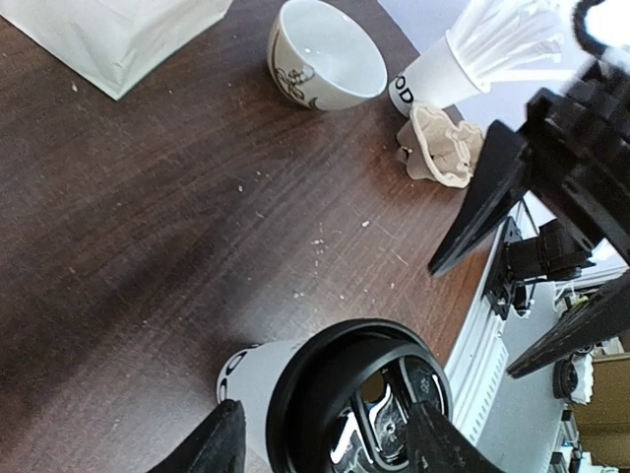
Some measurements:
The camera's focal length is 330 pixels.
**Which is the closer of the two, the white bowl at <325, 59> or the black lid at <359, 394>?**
the black lid

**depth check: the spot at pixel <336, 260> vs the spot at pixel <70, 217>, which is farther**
the spot at pixel <336, 260>

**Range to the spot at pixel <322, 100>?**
256 mm

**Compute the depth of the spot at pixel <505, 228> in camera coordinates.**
505 mm

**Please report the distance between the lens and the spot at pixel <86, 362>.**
151 mm

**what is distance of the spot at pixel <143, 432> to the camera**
159 mm

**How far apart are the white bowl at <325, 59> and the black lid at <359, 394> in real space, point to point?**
309 mm

